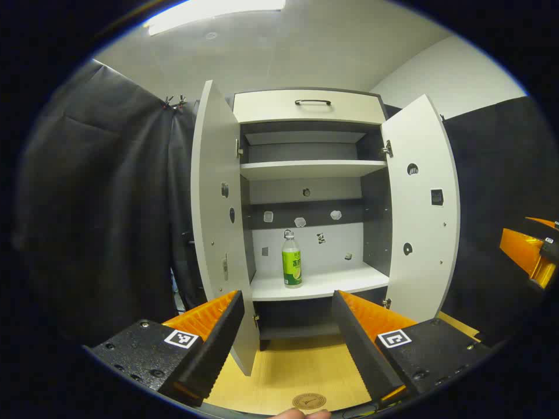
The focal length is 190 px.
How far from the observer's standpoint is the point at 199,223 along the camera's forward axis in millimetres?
260

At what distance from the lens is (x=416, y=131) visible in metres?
0.340

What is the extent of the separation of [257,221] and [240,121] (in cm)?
45.1

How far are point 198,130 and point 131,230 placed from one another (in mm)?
577

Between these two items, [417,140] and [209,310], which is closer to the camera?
[209,310]

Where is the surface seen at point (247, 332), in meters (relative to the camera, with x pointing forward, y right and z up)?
(0.390, -0.090, -0.371)

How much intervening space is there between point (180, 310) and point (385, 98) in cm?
307.3

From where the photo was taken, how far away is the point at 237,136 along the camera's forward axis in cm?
49.6

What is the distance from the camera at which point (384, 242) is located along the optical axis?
0.561m

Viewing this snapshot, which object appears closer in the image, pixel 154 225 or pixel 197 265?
pixel 154 225

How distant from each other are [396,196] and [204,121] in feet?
1.754

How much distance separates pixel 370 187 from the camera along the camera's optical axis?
667mm

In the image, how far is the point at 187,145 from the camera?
839 mm

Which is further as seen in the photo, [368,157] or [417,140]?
[368,157]

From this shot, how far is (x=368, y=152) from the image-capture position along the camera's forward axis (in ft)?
2.099

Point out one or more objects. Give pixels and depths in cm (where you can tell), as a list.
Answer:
- cabinet (310,107): 50.3 cm
- pale wooden desk (296,366)

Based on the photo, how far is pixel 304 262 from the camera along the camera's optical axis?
29.95 inches

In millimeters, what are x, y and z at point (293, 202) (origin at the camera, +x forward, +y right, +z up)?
(771, 59, 32)
